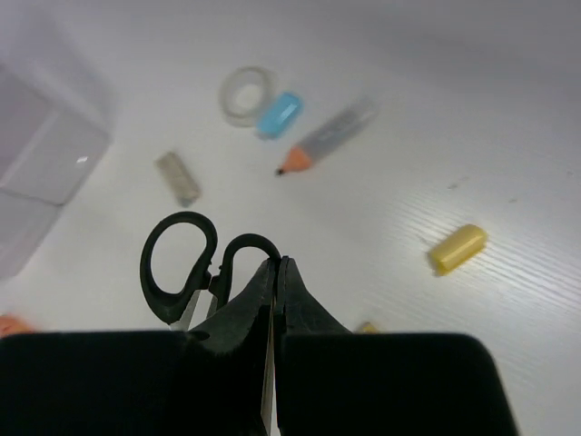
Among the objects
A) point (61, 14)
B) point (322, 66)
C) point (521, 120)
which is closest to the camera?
point (521, 120)

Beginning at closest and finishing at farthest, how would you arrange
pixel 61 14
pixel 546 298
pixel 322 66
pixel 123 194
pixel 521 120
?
pixel 546 298 < pixel 521 120 < pixel 322 66 < pixel 123 194 < pixel 61 14

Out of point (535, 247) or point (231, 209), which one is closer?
point (535, 247)

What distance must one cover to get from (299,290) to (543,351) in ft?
0.793

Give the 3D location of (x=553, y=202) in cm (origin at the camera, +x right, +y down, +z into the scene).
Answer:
(19.7, -1.4, 26.8)

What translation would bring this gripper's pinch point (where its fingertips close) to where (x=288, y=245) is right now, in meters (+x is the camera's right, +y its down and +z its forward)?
(0.002, 0.002, 0.161)

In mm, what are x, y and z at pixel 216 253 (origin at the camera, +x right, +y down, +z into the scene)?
(-69, 30, 325)

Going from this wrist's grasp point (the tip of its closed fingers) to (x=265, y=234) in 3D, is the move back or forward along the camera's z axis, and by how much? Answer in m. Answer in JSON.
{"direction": "forward", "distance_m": 0.167}

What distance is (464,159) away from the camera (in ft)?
0.945

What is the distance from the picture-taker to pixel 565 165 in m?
0.271

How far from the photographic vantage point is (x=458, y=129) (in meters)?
0.293

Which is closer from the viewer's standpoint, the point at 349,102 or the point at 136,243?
the point at 349,102

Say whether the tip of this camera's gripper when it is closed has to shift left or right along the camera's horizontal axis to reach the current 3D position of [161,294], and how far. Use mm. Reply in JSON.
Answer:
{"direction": "left", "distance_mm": 51}

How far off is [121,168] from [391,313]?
0.966 feet

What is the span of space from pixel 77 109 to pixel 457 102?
386 mm

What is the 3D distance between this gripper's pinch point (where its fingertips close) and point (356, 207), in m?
0.167

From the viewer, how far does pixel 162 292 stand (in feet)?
0.505

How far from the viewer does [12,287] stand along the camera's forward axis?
37.1 cm

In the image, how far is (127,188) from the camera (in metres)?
0.358

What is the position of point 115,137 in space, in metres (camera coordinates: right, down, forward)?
(-0.184, -0.087, 0.372)

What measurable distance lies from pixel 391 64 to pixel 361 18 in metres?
0.056

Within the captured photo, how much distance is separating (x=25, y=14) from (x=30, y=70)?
77 millimetres

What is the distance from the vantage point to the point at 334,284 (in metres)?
0.296

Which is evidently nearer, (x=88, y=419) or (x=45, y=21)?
(x=88, y=419)

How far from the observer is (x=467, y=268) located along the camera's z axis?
10.81 inches

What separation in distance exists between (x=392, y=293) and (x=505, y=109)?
175 millimetres

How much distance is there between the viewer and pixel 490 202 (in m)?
0.278
